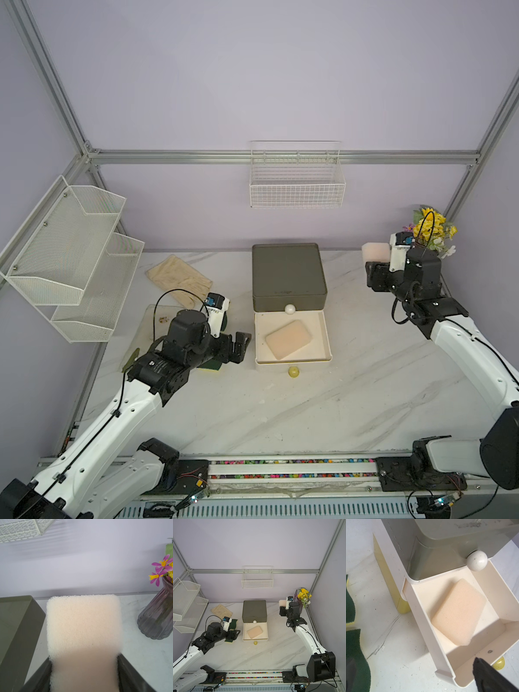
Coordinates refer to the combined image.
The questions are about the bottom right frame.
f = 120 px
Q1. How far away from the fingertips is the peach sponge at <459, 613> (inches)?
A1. Something like 6.3 in.

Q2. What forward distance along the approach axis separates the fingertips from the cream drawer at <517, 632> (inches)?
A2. 4.7 in forward.

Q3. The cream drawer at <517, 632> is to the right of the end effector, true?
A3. yes

